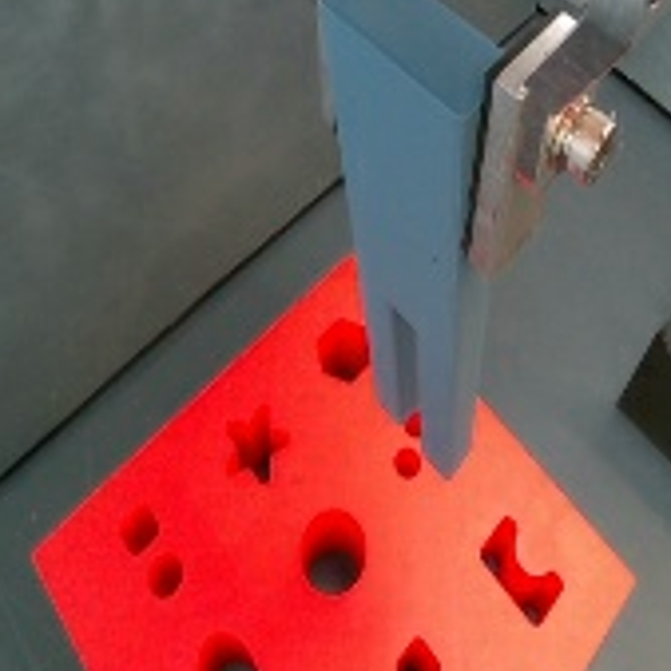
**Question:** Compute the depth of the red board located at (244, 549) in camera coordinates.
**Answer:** 34 centimetres

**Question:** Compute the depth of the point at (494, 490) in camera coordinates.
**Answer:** 35 centimetres

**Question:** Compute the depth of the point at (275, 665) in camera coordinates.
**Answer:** 32 centimetres

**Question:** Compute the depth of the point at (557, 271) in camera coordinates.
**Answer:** 47 centimetres

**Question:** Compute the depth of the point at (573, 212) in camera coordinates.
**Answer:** 50 centimetres

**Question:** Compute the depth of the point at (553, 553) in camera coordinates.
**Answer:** 34 centimetres

